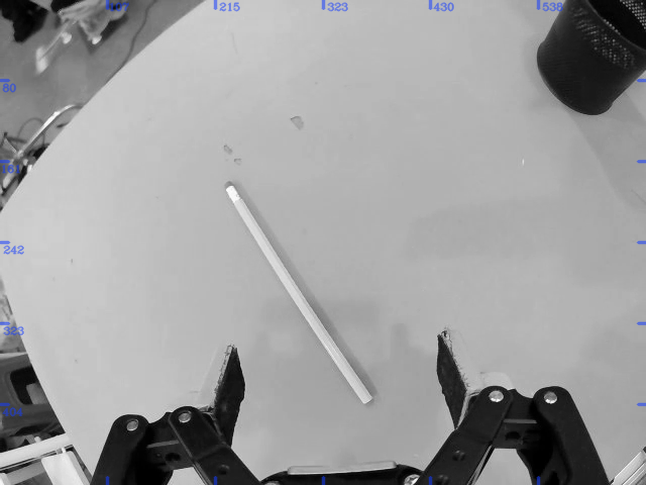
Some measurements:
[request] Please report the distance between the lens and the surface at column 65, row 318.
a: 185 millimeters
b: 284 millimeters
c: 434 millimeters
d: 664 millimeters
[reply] b
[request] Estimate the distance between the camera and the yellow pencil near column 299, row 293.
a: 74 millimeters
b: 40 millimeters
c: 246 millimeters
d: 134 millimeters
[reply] c
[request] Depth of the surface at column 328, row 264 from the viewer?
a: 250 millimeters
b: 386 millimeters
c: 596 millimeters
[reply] a
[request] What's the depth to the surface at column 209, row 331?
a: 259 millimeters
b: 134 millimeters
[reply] a
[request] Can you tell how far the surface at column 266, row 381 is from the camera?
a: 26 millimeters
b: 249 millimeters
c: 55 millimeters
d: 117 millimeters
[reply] b
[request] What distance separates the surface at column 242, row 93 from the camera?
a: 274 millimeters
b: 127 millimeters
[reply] a
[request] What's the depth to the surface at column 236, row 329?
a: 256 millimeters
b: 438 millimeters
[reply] a
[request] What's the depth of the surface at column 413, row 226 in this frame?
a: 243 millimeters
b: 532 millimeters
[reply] a
